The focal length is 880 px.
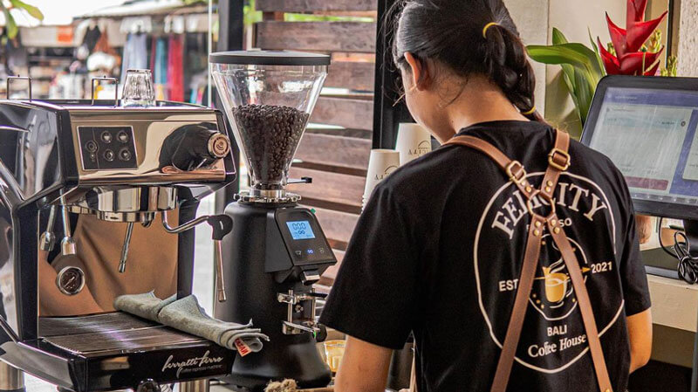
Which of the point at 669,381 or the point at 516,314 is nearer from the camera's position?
the point at 516,314

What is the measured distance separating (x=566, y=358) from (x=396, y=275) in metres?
0.28

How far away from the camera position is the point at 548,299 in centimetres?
118

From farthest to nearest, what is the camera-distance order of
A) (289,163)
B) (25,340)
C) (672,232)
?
(672,232)
(289,163)
(25,340)

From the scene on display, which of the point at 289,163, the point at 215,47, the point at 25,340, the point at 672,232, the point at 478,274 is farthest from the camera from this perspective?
the point at 215,47

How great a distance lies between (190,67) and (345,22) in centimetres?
72

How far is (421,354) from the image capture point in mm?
1219

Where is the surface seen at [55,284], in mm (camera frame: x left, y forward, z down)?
(531, 1593, 159)

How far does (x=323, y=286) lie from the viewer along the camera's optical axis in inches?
141

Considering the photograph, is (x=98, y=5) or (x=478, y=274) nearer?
(x=478, y=274)

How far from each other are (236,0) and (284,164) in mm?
1543

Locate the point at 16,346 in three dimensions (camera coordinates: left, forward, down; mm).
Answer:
(580, 1535, 261)

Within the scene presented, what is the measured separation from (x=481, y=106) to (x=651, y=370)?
1.46 m

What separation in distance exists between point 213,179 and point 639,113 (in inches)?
40.6

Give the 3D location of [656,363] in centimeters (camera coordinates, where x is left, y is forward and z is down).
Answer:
(-82, 235, 45)

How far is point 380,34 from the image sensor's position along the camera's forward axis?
3135 millimetres

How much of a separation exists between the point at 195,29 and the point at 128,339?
7.95ft

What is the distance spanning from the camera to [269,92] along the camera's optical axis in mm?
1856

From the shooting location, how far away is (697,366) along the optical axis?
156 centimetres

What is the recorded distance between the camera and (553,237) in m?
1.17

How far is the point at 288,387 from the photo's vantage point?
5.37 feet

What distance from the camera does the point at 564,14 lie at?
2504 mm

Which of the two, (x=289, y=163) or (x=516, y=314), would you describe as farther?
(x=289, y=163)
